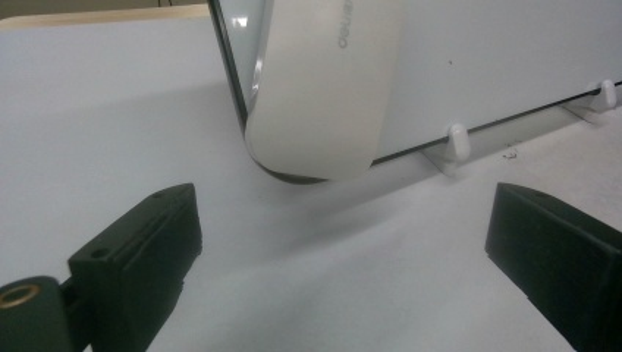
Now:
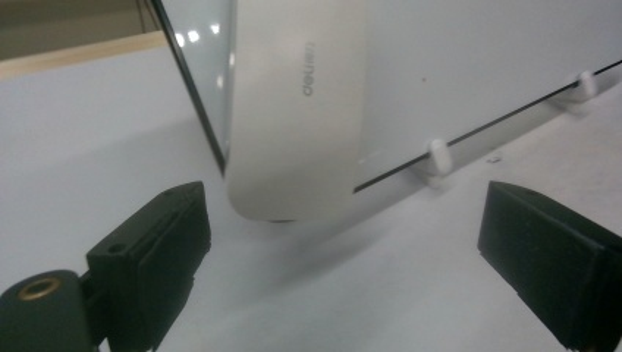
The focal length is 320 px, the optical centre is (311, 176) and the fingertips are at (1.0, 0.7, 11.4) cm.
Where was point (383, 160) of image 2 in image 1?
[402, 137]
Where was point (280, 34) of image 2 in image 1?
out of view
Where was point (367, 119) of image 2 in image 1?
[392, 92]
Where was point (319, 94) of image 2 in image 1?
[353, 48]
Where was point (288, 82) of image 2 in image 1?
[325, 30]
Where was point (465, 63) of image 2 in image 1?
[492, 53]
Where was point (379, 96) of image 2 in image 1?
[406, 71]
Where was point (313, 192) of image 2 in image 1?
[335, 151]
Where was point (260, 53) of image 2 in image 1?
out of view
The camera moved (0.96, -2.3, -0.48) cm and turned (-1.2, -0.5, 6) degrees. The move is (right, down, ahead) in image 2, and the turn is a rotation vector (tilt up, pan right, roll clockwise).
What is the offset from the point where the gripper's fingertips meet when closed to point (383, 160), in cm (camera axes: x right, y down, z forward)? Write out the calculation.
In image 1: (402, 137)
Lens distortion: small
Corrected for the turn = (402, 137) rotated by (1.2, 0.5, -6) degrees = (400, 121)
Shift in y = 121 - 160 = -39 px
Pixels from centre = 121 - 176 = -55 px
Depth = (focal length * move down - pixels from centre * move ahead) / shift = (320 * (-2.3) - (-55) * (-0.48)) / (-39) = (-736 - 26.4) / (-39) = -762.4 / (-39) = 19.5 cm
Right of the camera = (x - centre x) * depth / focal length = (383 - 311) * 19.5 / 320 = 4.4 cm
Down from the camera = (y - centre y) * depth / focal length = (160 - 176) * 19.5 / 320 = -1.0 cm
From the fingertips = (right, down, depth) - fingertips = (4.4, -1.0, 19.5) - (1.0, 0.7, 11.4) = (3.4, -1.7, 8.1) cm
Between the fingers? no
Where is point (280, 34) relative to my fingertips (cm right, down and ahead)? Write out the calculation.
In image 1: out of view, so can't triangulate
Estimated depth: about 13.3 cm
Right of the camera = (x - centre x) * depth / focal length = (280 - 311) * 13.3 / 320 = -1.3 cm
Down from the camera = (y - centre y) * depth / focal length = (34 - 176) * 13.3 / 320 = -5.9 cm
From the fingertips = (right, down, depth) - fingertips = (-1.3, -5.9, 13.3) - (1.0, 0.7, 11.4) = (-2.3, -6.6, 1.9) cm
Between the fingers? no
